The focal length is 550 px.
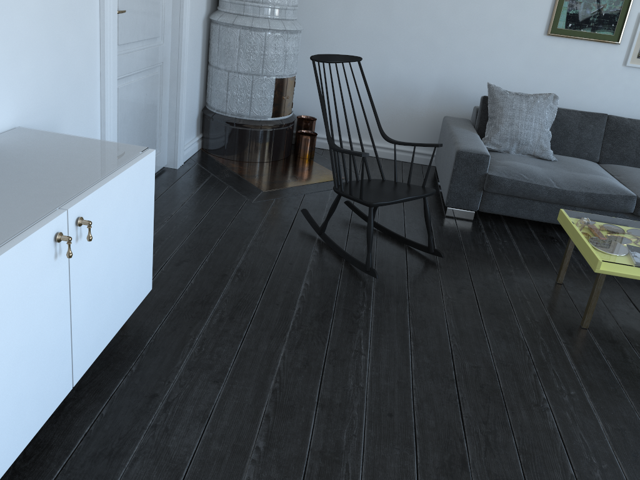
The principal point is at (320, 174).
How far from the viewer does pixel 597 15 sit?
4.27 metres

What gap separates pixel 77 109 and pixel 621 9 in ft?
13.0

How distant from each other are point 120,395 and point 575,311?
2.17 meters

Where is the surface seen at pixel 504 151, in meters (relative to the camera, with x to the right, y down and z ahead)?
(1.34, -0.17, 4.00)

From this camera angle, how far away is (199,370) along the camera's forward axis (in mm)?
2036

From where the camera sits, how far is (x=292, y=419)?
187 centimetres

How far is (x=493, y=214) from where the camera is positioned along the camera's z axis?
3.91 metres

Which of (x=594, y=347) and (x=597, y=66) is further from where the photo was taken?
(x=597, y=66)

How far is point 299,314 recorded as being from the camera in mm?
2457

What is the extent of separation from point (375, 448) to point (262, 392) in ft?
1.45

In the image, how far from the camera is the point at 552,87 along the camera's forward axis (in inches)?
177

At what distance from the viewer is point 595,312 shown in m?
2.79

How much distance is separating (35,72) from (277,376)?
1522mm

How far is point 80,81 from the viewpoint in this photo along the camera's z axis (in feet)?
8.30

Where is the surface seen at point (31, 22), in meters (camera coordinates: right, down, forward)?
(-1.11, -0.58, 2.12)

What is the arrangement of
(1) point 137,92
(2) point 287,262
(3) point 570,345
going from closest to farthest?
1. (3) point 570,345
2. (2) point 287,262
3. (1) point 137,92

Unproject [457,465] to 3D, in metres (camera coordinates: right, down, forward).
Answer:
(0.45, 0.94, 1.78)

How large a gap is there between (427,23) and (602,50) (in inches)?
54.4

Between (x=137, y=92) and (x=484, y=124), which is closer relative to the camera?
(x=137, y=92)

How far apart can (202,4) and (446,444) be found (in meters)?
3.31

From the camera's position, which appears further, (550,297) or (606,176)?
(606,176)

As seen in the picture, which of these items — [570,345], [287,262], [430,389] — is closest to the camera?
[430,389]

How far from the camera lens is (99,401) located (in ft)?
6.04
